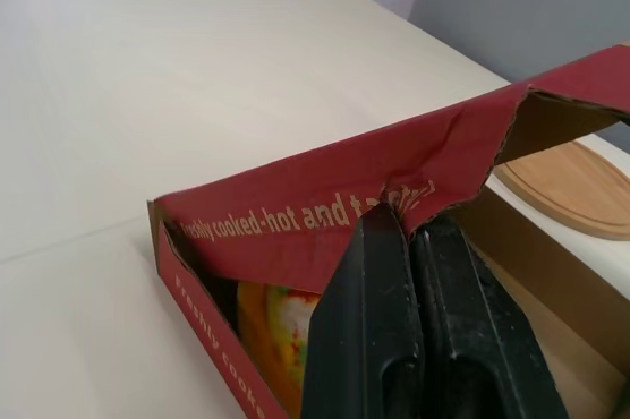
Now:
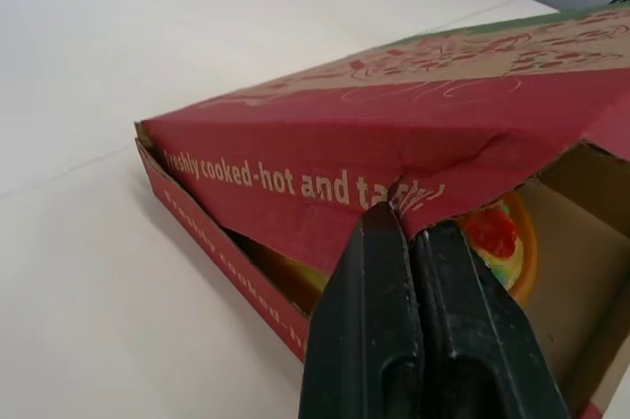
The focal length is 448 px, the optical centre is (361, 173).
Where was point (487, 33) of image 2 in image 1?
hidden
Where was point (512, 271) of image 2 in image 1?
hidden
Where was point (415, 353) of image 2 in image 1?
on the gripper
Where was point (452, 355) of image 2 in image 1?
on the gripper
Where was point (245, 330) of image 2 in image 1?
[216, 418]
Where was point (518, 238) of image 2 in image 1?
hidden
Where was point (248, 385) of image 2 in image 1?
out of view
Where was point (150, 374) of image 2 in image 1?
out of view
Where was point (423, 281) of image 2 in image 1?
on the gripper
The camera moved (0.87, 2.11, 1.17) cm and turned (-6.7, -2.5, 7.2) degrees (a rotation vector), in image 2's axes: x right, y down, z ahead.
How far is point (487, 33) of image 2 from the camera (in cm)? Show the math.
Match in image 1: hidden, so can't triangulate
Depth by eye ≈ 19.4 cm
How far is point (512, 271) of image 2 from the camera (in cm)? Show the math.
Match in image 1: hidden, so can't triangulate
Depth by eye ≈ 21.2 cm
